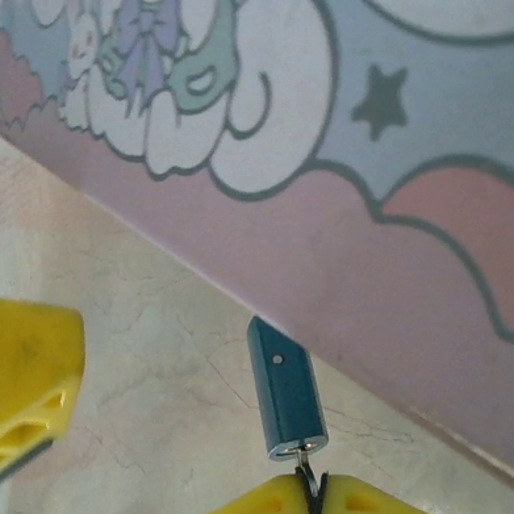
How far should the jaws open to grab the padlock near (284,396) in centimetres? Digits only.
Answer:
1.2
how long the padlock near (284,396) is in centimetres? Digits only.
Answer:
2.4
